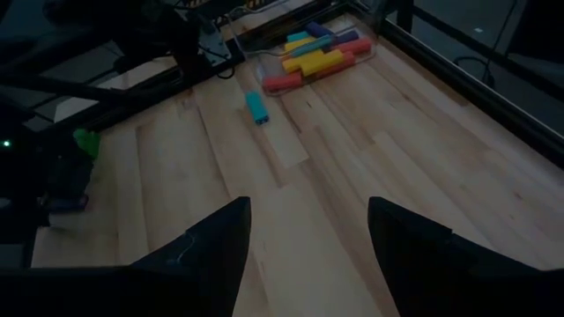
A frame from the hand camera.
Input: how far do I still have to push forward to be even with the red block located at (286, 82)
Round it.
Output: Still 45 cm.
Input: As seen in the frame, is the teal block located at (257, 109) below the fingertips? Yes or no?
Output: No.
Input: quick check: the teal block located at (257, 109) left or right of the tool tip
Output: Pretty sure it's left.
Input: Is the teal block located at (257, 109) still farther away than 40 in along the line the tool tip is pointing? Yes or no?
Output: No.
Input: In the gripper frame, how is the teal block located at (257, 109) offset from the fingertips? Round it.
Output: Move 6 cm to the left, 4 cm down and 41 cm forward.
